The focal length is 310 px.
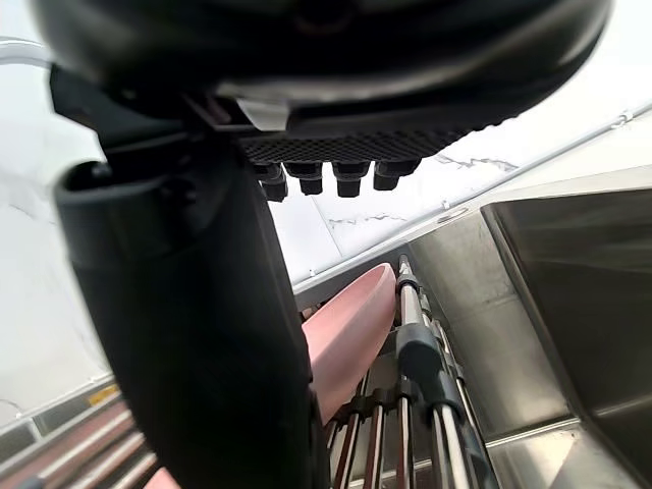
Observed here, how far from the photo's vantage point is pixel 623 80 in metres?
0.35

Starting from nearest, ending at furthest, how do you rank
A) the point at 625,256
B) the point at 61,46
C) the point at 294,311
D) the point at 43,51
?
the point at 61,46, the point at 294,311, the point at 625,256, the point at 43,51

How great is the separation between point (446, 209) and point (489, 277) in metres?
0.17

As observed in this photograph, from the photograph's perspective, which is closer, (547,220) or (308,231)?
(547,220)

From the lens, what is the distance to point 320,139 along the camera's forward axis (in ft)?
0.23

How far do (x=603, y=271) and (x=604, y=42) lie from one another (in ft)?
1.13

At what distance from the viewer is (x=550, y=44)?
4.5 cm

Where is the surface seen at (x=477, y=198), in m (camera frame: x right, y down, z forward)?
(0.185, -0.063, 0.386)

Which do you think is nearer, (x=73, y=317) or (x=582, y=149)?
(x=582, y=149)

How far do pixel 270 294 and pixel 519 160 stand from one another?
41.8 centimetres

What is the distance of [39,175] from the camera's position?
54.6 centimetres

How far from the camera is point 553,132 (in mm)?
369

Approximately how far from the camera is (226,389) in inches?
2.26

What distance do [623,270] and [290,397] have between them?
20.6cm

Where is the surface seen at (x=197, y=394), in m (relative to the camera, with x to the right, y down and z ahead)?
(-0.024, 0.026, 0.056)

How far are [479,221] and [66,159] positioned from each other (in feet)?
2.13

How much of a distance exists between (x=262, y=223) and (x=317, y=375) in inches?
2.33

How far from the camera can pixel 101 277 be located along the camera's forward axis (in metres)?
0.05

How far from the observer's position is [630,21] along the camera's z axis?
0.34m

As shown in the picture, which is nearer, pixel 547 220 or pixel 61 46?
pixel 61 46

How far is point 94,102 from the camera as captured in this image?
4.8cm

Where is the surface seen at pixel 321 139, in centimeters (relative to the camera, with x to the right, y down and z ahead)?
(-0.2, -2.4, 6.9)

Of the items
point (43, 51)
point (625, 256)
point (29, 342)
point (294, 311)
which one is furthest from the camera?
point (29, 342)
